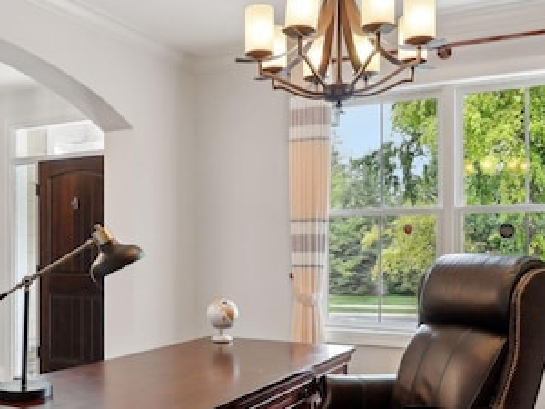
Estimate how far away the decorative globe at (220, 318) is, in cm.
311.5
